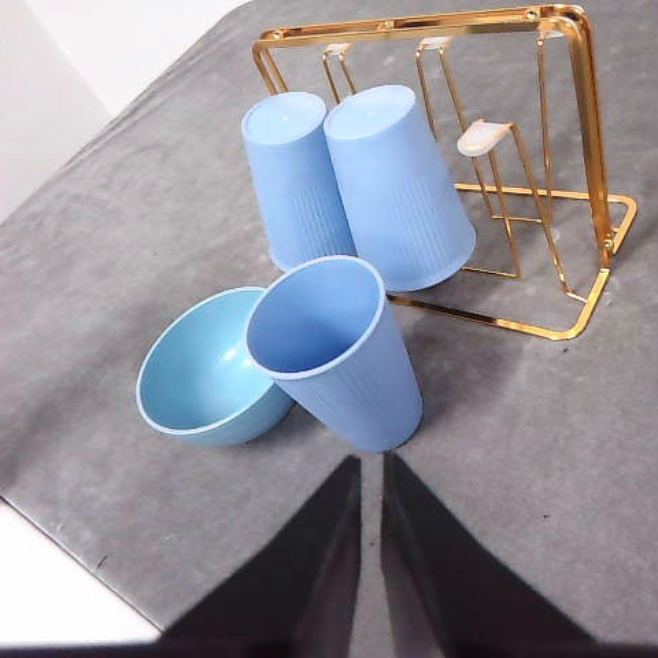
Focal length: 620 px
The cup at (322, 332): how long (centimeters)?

Roughly 11.9 centimeters.

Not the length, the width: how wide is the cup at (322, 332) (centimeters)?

Around 7.0 centimeters, I'd say.

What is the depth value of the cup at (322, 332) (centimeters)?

37.7 centimeters or so.

